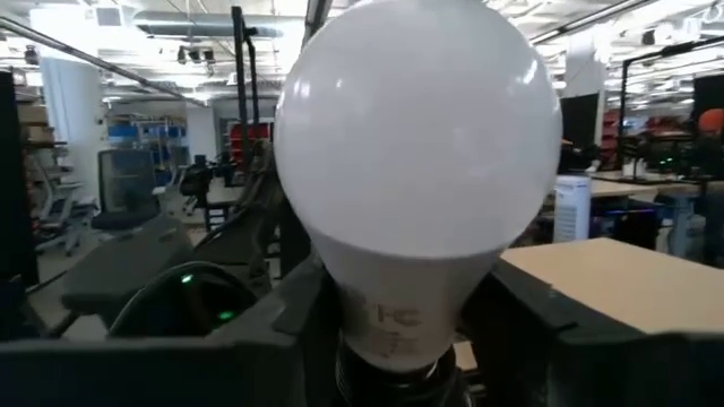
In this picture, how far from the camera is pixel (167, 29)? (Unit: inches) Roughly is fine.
171 in
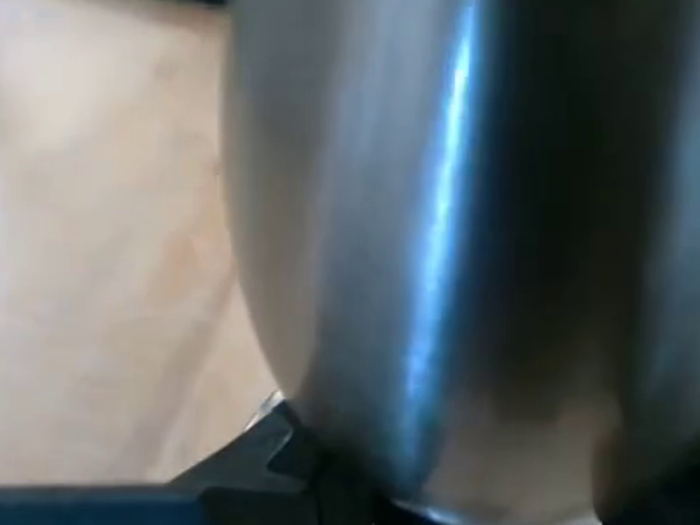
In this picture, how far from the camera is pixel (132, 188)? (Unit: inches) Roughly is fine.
10 in
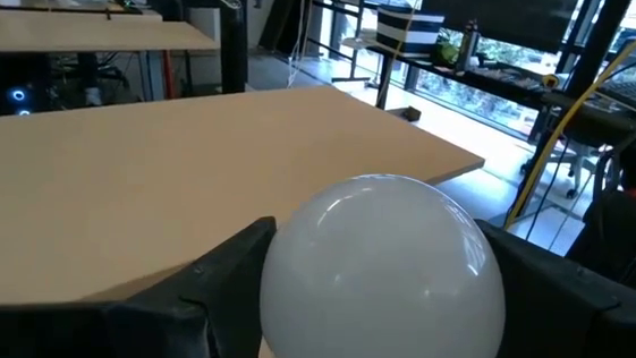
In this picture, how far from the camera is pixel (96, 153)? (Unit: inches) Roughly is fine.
30 in
